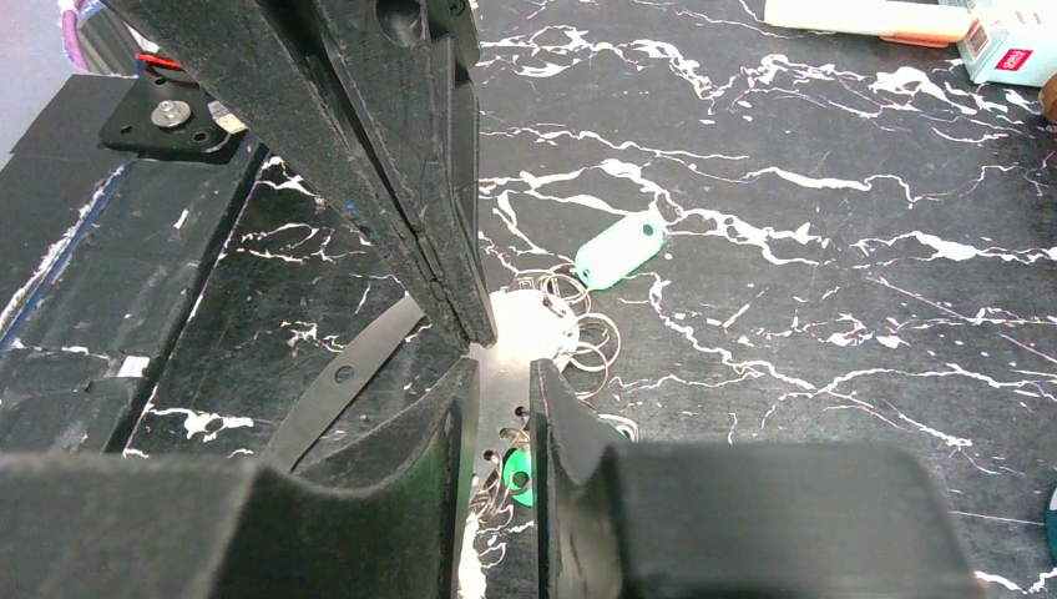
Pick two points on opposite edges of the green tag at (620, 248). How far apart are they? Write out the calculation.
Real size: about 2.2 cm
Opposite edges: (608, 229), (634, 269)
Size in the image = sqrt((634 - 608)^2 + (269 - 229)^2) = 48 px
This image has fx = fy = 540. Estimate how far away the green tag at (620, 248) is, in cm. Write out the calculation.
Distance from the camera = focal length * real size / size in the image = 540 * 2.2 / 48 = 24.8 cm
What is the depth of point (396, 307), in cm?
23.6
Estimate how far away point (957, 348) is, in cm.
23.2
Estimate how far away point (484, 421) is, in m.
0.211
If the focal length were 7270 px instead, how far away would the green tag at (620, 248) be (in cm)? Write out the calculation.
Distance from the camera = focal length * real size / size in the image = 7270 * 2.2 / 48 = 333.2 cm
